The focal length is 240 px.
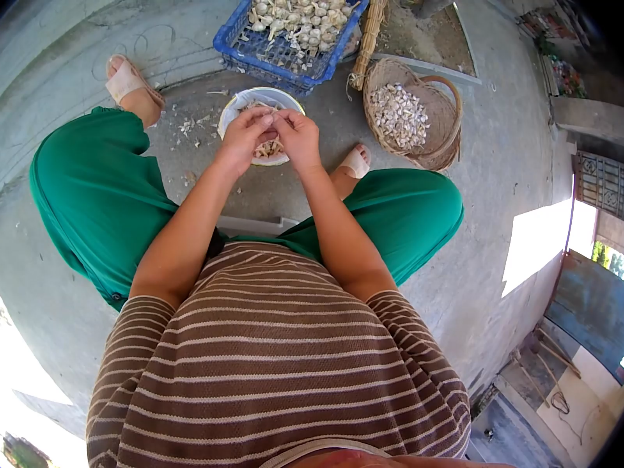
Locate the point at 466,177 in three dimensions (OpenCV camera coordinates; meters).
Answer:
(0.810, -0.299, 1.042)

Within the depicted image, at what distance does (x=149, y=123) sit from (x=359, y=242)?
1.840ft

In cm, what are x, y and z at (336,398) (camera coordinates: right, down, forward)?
(2.4, 14.3, 17.5)

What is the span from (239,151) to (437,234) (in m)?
0.364

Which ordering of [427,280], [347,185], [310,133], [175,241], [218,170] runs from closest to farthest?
[175,241] < [218,170] < [310,133] < [347,185] < [427,280]

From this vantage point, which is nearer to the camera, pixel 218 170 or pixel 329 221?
pixel 218 170

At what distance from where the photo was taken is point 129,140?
0.952ft

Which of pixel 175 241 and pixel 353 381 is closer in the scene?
pixel 353 381

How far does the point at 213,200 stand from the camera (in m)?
0.331

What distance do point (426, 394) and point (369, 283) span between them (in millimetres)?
209

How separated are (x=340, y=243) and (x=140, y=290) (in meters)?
0.304

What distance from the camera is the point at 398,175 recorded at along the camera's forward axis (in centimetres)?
45.2

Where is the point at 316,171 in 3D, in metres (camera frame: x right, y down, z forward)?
(0.007, -0.100, 0.379)

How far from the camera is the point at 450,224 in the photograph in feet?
1.287

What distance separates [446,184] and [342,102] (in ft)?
1.758

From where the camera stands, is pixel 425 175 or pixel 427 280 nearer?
pixel 425 175

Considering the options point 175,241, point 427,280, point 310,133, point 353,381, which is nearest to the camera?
point 353,381

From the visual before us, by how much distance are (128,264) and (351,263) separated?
13.12 inches

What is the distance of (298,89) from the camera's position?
54.6 centimetres

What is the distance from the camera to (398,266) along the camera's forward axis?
42.9cm

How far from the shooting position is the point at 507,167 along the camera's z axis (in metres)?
1.172

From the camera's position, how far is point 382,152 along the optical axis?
0.861m

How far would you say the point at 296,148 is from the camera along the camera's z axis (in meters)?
0.371
